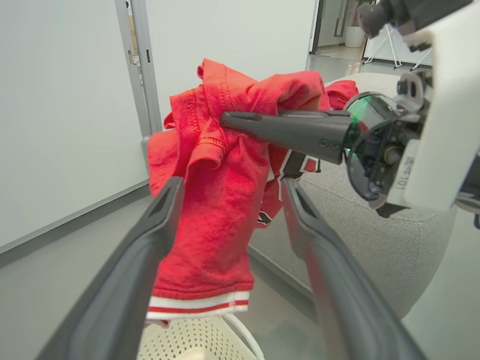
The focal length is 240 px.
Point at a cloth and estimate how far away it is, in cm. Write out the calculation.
Position in the image: (207, 291)
Opposite edges: (216, 314), (245, 75)
Size in pixels = √((245 - 216)² + (314 - 75)²) = 241 px
True size ≈ 17.9 cm
Distance from the camera = focal length · true size / size in pixels = 240 · 17.9 / 241 = 17.8 cm
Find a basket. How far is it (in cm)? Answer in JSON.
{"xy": [190, 335], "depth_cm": 47.9}
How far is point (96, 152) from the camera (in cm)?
73.4
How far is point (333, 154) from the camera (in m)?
0.142
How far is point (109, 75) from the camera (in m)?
0.681
